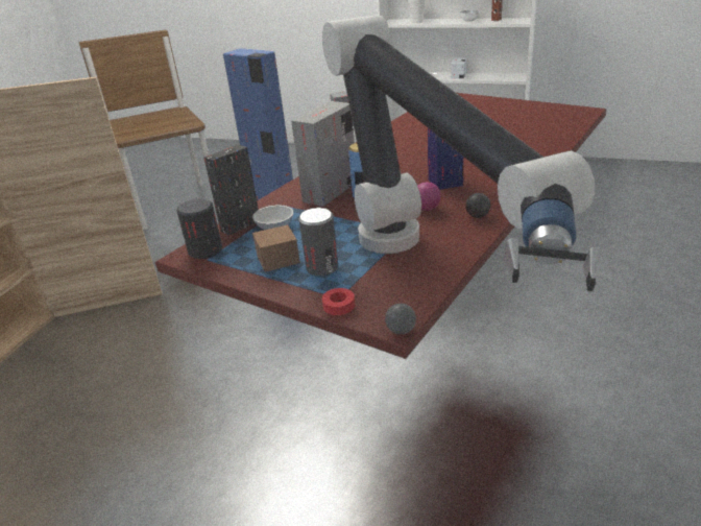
The z-distance from the camera to the box at 323,151 is 1.39 meters.
The depth at point 396,412 is 1.80 meters.
The camera sees point 276,244 at a depth of 1.17 meters.
Point 41,314 appears at a camera distance of 2.40 meters.
Of the two, the ball at 478,206 and point 263,178, the farther is point 263,178.
The bowl at 273,216 has a depth from the camera of 1.39 meters.
The can at 199,229 appears at a camera distance of 1.22 meters.
For point 27,186 versus point 244,202, the deeper object is point 27,186.
